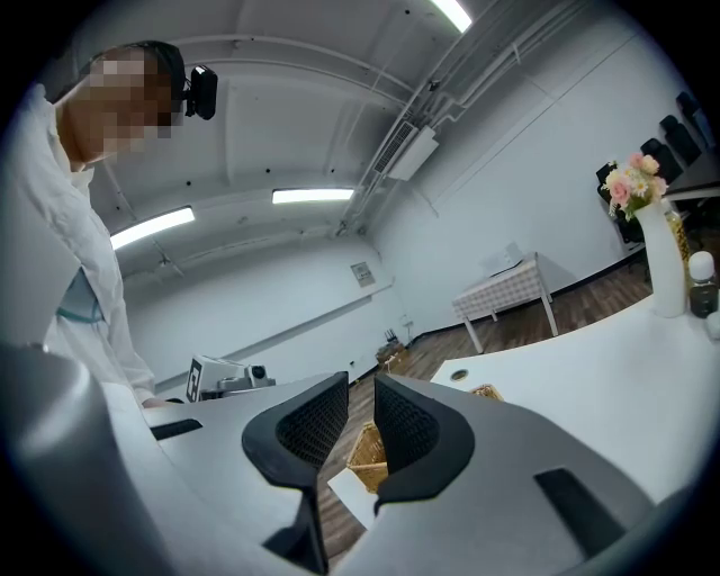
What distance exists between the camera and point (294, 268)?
3086mm

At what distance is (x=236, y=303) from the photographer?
7.947ft

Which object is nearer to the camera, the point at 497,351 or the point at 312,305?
the point at 497,351

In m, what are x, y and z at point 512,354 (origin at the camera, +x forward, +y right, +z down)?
(0.418, 0.485, 0.215)

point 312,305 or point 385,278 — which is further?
point 385,278

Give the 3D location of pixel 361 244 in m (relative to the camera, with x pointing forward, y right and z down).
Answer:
(4.056, 0.004, -1.057)

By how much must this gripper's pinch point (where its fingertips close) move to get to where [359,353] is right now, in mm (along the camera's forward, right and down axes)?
(3012, -32, 1203)

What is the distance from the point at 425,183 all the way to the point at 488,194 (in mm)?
1118

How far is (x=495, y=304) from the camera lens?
1495 mm

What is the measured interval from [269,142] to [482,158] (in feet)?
9.565

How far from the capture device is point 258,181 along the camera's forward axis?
1945 mm

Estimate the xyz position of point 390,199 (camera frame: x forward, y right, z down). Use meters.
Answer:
(3.359, 0.627, -1.888)

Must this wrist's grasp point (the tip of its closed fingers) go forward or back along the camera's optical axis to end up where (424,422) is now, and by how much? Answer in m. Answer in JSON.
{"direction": "back", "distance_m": 0.040}

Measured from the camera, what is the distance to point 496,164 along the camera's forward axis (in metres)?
1.696

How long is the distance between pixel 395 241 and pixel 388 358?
8.003 feet

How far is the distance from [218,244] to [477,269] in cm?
422.7

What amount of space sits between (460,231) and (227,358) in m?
4.221

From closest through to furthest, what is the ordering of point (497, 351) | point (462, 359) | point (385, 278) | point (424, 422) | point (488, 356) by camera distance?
point (424, 422) → point (488, 356) → point (462, 359) → point (497, 351) → point (385, 278)

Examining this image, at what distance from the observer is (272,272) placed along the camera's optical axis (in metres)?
2.871

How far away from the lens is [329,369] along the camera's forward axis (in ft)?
9.099

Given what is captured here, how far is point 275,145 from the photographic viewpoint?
5.433ft

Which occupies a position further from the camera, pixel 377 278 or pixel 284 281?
pixel 377 278

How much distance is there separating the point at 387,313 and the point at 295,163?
10.717 ft

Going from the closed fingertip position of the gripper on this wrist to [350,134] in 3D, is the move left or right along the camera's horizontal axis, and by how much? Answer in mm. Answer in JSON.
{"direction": "left", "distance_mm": 132}

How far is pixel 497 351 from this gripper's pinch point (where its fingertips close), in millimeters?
2239

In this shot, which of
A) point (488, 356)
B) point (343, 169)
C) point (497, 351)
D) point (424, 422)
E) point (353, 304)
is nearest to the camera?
point (424, 422)

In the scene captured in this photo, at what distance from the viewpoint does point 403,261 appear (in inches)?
142.49
